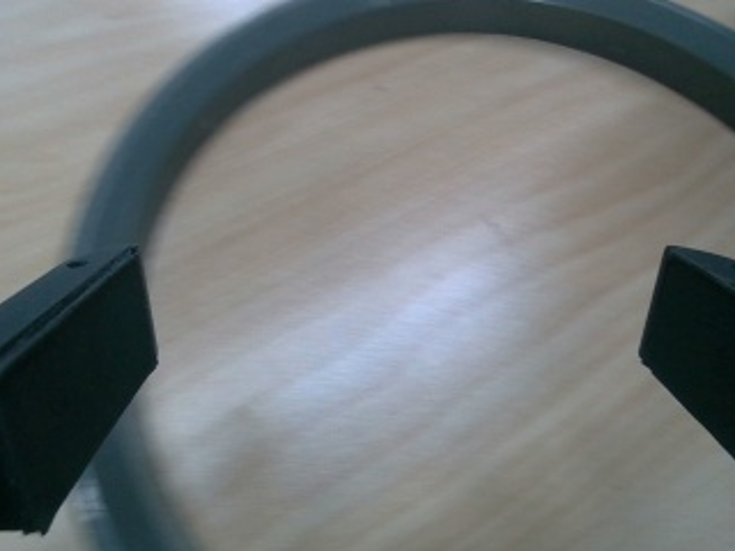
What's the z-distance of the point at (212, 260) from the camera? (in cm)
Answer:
15.7 cm.
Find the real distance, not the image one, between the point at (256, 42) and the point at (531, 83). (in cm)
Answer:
10.6 cm.
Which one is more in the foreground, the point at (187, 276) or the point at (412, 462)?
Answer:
The point at (412, 462).
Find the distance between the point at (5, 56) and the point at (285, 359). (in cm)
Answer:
16.9 cm.
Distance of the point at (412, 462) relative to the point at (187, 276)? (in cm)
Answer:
8.7 cm.
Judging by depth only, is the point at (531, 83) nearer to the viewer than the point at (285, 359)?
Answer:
No.
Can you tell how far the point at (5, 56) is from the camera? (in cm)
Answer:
19.4 cm.
